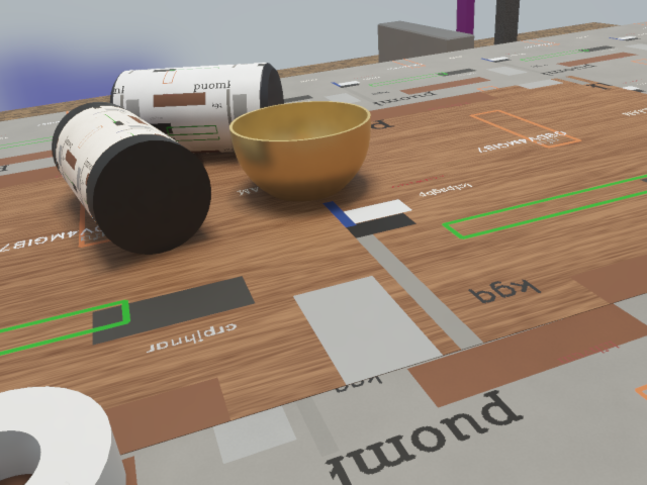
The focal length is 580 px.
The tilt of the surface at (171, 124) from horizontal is 88 degrees.
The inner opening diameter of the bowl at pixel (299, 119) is 8.5 centimeters.
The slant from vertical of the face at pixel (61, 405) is 90 degrees.
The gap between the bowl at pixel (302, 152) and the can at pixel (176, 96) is 1.7 centimeters.
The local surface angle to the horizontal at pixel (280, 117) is 86 degrees.
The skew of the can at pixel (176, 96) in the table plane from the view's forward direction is 80 degrees.
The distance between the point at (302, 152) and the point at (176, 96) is 14.7 centimeters.
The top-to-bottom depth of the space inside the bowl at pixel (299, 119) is 4.4 centimeters.
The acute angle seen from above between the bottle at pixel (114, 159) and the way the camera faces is 30 degrees.
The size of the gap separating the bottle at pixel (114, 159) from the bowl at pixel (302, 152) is 3.1 centimeters.
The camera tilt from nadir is 63 degrees.
